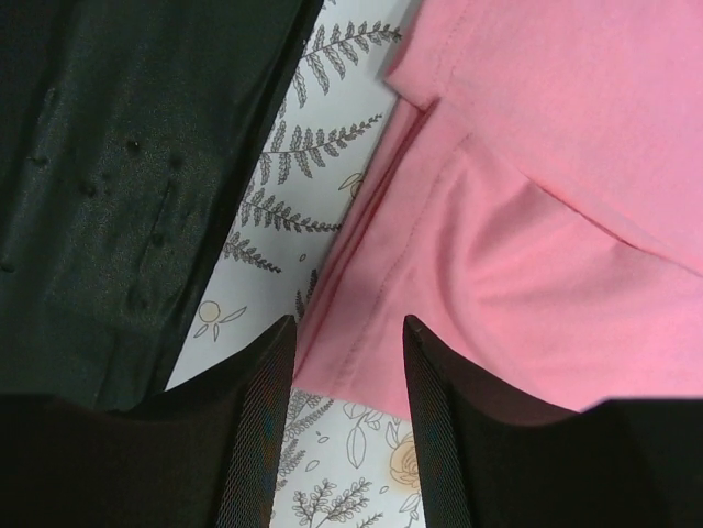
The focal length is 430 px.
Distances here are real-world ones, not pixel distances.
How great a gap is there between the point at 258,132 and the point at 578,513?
5.63 inches

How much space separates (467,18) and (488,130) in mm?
40

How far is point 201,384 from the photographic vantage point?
0.284 ft

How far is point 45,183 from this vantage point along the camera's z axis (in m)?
0.14

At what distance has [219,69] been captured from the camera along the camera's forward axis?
0.14 m

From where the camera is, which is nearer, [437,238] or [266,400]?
[266,400]

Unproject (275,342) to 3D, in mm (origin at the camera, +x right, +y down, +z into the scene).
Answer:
(-20, 20, 115)

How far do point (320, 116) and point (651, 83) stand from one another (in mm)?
137

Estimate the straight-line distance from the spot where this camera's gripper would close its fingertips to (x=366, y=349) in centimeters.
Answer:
3.3

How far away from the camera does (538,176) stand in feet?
0.57

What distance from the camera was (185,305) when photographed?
0.528ft

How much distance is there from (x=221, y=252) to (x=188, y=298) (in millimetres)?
22

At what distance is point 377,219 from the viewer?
166 millimetres

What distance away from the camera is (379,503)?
0.20 meters

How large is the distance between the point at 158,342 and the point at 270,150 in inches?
3.28

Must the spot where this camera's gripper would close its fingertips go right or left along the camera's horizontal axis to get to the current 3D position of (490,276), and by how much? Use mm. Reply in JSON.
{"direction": "right", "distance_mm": 60}

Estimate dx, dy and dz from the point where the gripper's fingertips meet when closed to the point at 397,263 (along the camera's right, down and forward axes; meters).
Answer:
(0.019, -0.021, 0.023)

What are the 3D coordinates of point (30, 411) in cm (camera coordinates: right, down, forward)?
(-2.5, 1.1, 3.4)

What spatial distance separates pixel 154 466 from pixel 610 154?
0.645 feet

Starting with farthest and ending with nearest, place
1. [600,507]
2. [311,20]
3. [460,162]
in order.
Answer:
[460,162] → [311,20] → [600,507]

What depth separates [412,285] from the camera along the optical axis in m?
0.18

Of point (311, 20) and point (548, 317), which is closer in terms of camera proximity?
point (311, 20)

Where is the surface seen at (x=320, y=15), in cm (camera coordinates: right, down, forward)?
(-1.1, -8.6, 14.7)

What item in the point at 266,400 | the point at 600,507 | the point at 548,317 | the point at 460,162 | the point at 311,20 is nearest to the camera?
the point at 600,507

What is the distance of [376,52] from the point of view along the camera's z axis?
15.3 cm

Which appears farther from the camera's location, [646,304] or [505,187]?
[646,304]

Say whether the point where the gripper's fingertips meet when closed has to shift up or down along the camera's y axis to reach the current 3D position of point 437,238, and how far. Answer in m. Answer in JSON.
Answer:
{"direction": "up", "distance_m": 0.031}
